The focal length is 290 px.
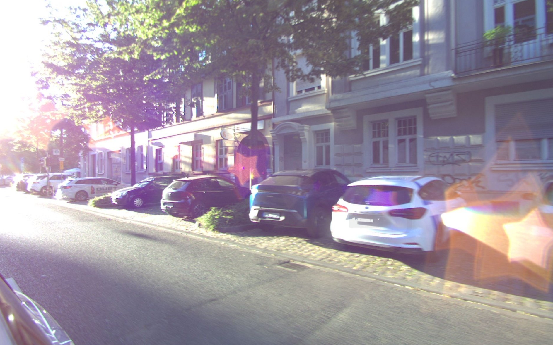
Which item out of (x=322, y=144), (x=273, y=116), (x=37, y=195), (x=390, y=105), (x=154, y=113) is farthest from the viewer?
(x=37, y=195)

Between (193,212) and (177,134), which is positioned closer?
(193,212)

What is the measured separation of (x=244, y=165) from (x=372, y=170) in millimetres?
8725

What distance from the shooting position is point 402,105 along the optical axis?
37.0 feet

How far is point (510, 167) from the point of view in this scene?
29.7ft

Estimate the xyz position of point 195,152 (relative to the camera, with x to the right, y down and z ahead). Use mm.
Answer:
(-5797, -1388, 20827)

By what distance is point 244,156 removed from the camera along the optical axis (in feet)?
60.4

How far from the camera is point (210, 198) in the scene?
1056 cm

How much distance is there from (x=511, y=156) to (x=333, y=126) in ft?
21.1

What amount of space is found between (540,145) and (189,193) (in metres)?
11.1

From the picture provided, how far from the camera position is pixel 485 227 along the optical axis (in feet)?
26.0

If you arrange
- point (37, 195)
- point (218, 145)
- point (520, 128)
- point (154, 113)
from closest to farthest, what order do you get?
point (520, 128)
point (154, 113)
point (218, 145)
point (37, 195)

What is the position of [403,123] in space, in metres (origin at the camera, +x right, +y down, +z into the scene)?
(5.02, -1.89, 11.57)

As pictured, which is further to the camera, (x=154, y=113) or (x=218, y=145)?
(x=218, y=145)

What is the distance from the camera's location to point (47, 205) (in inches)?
653

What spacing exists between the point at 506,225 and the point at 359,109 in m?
6.45

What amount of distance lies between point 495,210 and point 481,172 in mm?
1234

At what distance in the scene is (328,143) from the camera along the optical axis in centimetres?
1365

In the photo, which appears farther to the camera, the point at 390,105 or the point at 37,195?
the point at 37,195

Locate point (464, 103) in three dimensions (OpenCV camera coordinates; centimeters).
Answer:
(639, -226, 997)

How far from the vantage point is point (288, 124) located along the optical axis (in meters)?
14.4

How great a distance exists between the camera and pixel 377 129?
1223cm

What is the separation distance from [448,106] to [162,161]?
20679mm
